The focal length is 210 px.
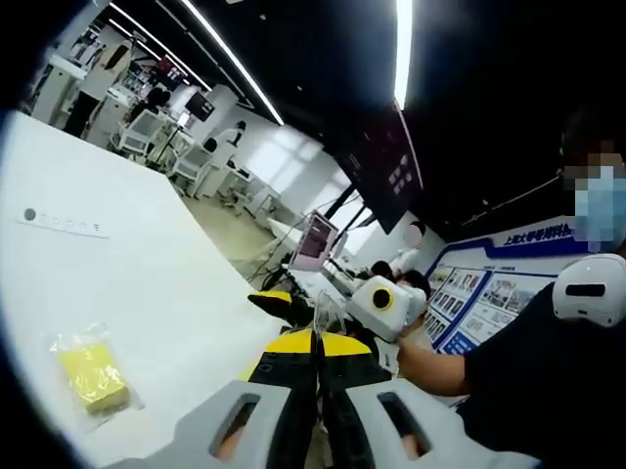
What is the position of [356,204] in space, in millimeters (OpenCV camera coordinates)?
(900, -672, 4603)

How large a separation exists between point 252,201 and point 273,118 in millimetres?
2486

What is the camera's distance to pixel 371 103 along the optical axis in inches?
98.56

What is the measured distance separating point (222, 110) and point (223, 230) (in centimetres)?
435.5

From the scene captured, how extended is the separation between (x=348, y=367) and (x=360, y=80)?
120.24 inches

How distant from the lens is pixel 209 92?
4.645 metres

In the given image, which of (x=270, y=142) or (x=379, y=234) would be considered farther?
(x=270, y=142)

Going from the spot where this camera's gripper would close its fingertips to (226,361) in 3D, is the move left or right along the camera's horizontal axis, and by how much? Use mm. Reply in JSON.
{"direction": "left", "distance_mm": 176}

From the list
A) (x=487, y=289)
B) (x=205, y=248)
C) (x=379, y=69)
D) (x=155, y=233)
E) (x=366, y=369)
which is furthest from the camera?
(x=379, y=69)

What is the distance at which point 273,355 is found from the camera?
8.0 centimetres

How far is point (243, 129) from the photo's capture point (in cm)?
308.8

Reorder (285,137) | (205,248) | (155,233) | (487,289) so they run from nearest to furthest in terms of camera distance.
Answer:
(155,233) < (205,248) < (487,289) < (285,137)

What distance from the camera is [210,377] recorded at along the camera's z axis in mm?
262

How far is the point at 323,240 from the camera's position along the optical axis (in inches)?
36.86

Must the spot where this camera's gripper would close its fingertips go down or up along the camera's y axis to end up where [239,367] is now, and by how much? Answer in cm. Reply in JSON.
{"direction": "down", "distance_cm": 21.7}

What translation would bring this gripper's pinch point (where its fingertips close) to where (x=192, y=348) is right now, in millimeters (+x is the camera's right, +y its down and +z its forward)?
(-228, 160, 165)

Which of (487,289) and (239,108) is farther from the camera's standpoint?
(239,108)

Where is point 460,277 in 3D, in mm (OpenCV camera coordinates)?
(2035, 619, 2381)

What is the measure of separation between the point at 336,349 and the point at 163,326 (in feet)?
1.203

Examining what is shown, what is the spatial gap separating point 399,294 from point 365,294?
0.042 metres

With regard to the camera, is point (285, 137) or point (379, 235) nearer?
point (379, 235)

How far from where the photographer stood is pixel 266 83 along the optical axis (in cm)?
358.5

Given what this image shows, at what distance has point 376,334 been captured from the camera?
21.7cm

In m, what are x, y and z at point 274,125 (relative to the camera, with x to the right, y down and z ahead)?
(-1.179, -3.031, 5.125)

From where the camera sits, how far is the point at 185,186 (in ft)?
9.561

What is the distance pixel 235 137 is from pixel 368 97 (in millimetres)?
2171

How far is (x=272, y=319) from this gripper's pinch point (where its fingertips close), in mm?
525
